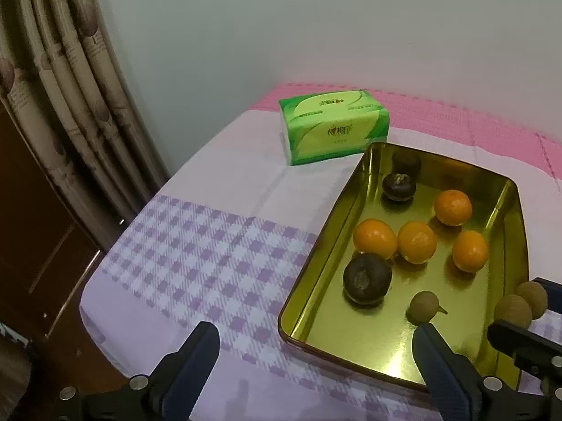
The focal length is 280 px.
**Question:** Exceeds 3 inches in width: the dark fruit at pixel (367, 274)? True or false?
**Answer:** false

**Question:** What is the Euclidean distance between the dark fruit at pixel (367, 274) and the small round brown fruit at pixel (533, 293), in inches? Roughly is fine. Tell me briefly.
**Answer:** I'd say 5 inches.

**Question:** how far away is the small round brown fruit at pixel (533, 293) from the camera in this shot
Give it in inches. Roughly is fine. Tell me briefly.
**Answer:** It's about 5 inches away.

